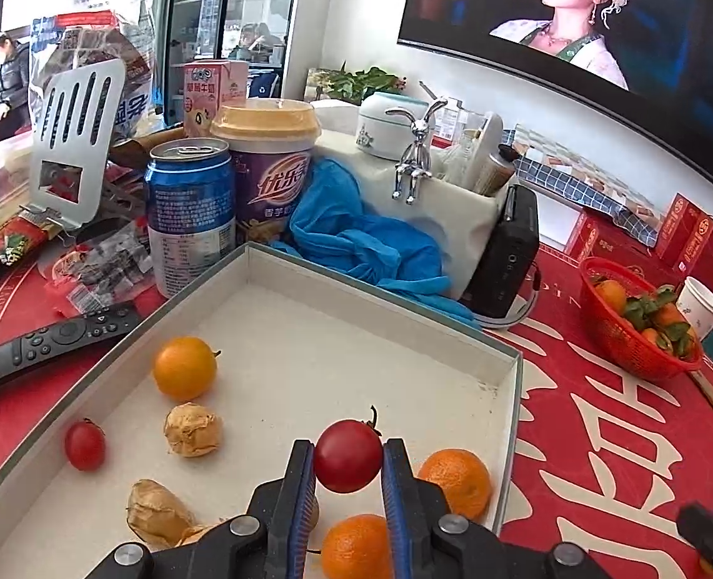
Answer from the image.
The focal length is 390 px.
1. Assess if the surface at x=441, y=233 is at a larger distance from the camera than the red cherry tomato seen at x=348, y=456. Return a boolean.
true
2. What's the distance to the white box tray seen at x=506, y=405 from the camera position, in centimeters? Digits only.
20.4
3. does the surface at x=423, y=200 sit closer to the lens than the can seen at x=190, y=214 does
Return a boolean.
false
4. Which one is farther, camera-wise: the surface at x=42, y=493 or the surface at x=464, y=421?
surface at x=464, y=421
5. The surface at x=554, y=458 — depth, in centimeters? Digits only.
20.5
6. Where along the depth axis is the surface at x=417, y=306, counting from the camera, in centimeters? Digits only.
24.4
7. Where along the depth axis is the remote seen at x=44, y=345, counting from the camera, in centimeters? Digits only.
18.3
